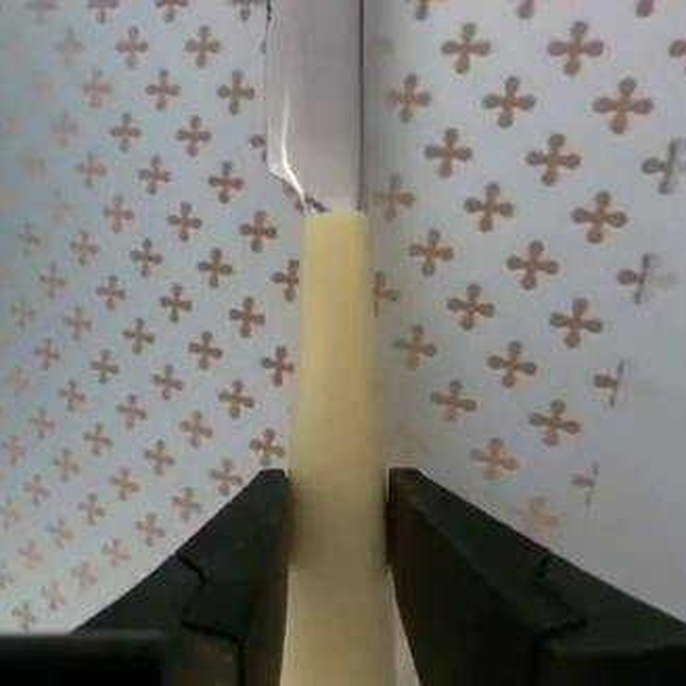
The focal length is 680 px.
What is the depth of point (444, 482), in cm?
11.1
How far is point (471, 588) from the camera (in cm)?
7.1
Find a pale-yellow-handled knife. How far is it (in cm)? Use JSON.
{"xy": [337, 680], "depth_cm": 9.6}
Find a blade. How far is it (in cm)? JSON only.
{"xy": [314, 30], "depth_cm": 10.4}
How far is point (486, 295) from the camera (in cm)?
10.5
